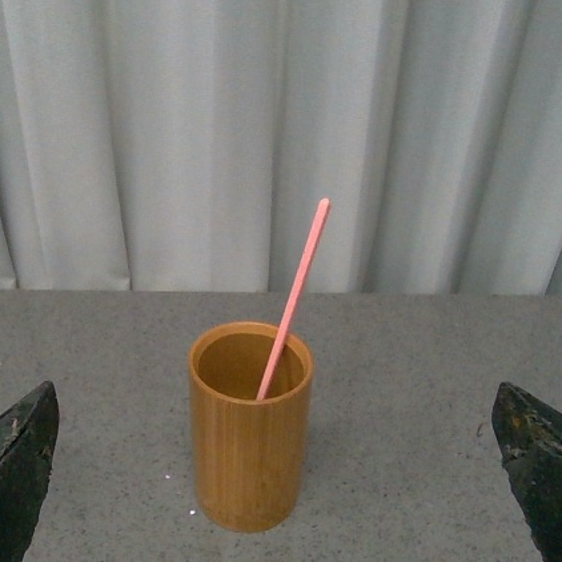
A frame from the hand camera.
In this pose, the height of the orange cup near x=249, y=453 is 0.127 meters.
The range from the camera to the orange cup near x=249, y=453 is 0.337 meters.
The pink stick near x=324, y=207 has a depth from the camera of 0.351 meters.
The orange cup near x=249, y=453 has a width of 0.075 meters.
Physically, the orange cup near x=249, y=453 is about 0.149 meters in length.
